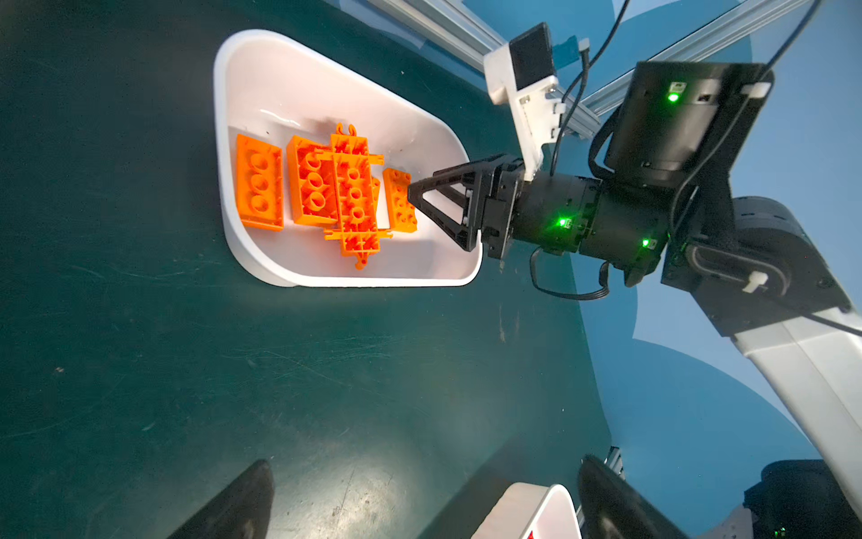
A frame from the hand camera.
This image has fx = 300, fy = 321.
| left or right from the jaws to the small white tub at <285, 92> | left |
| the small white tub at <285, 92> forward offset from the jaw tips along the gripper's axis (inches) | 8.2 |
